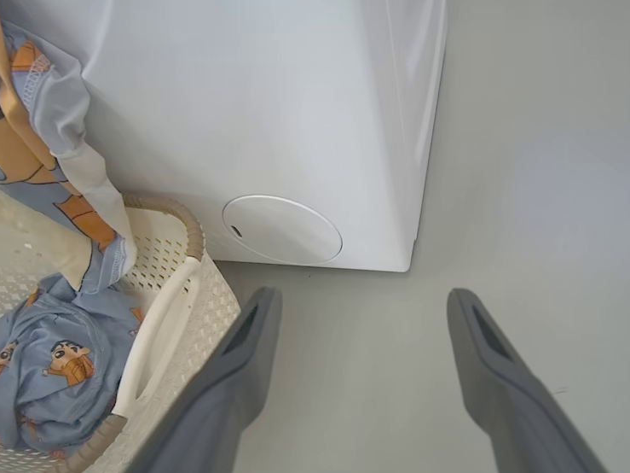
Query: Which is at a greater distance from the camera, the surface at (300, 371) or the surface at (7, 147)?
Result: The surface at (300, 371)
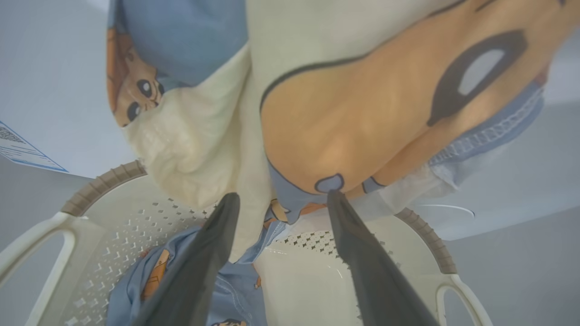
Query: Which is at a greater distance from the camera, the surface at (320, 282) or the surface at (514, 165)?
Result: The surface at (320, 282)
